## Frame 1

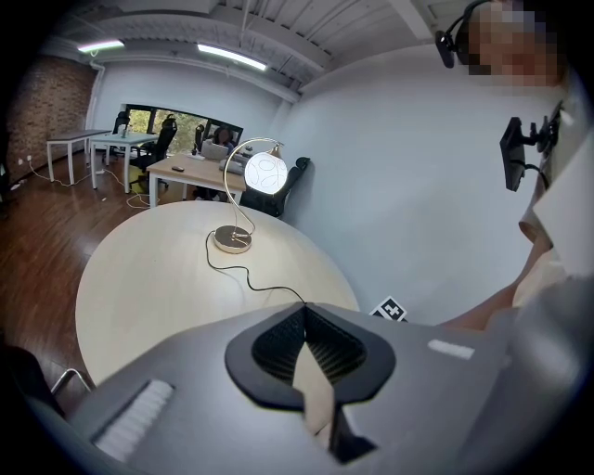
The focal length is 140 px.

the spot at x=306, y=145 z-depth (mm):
1719
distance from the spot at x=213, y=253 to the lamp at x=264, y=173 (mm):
313
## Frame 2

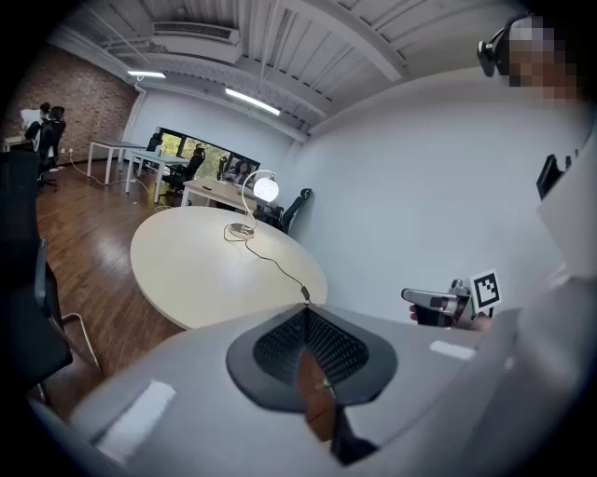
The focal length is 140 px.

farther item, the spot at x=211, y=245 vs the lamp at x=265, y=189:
lamp at x=265, y=189
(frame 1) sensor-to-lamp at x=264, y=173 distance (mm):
366
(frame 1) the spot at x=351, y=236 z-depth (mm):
1018
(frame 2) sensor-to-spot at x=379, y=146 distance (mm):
1078
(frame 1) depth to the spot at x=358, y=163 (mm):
1019
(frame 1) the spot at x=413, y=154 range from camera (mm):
662
